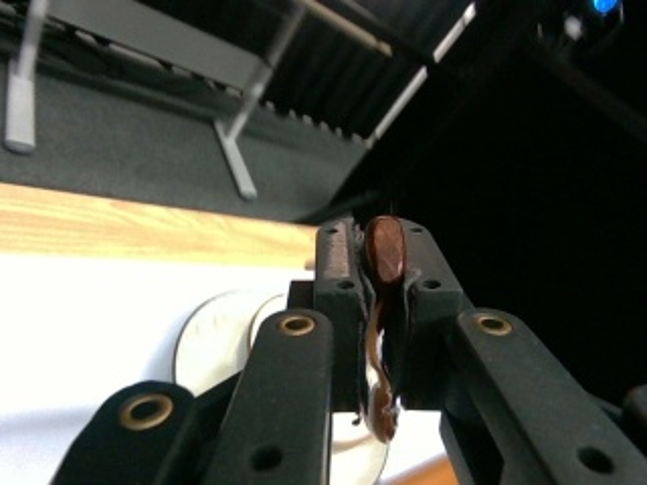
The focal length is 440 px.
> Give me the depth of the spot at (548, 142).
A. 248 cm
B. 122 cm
B.
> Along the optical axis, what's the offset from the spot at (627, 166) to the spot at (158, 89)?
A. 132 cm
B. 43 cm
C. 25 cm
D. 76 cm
D.
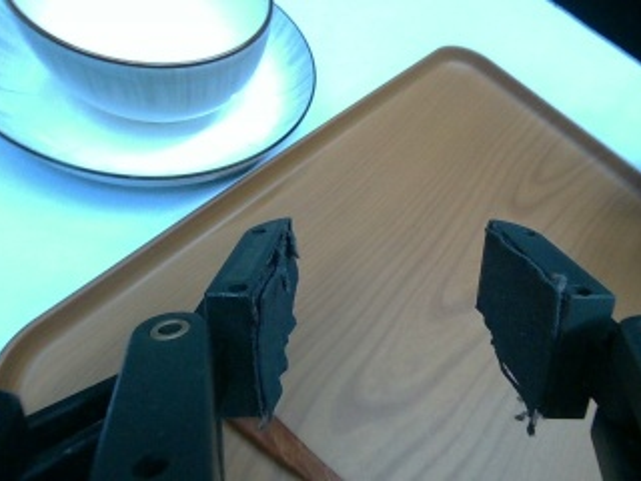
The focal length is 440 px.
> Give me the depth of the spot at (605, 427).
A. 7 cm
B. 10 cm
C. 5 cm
A.
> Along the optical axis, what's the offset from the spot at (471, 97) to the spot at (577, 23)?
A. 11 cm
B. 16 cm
A.
